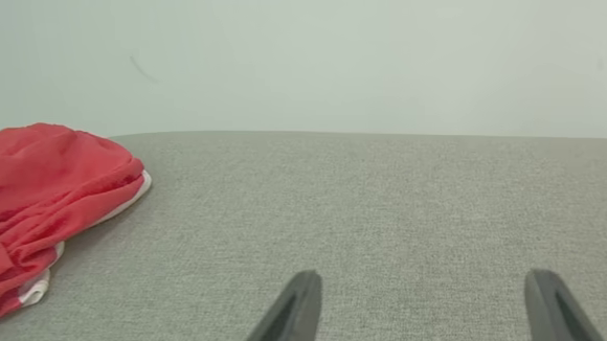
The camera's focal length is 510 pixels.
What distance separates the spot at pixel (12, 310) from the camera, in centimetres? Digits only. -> 28.0
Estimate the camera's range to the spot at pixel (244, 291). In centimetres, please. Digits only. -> 27.0
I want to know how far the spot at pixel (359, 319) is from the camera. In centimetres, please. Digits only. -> 23.8
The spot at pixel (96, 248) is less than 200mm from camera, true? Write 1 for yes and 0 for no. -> 0
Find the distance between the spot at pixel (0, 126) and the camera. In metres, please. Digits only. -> 0.773
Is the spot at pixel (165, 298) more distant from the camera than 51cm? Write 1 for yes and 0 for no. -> 0
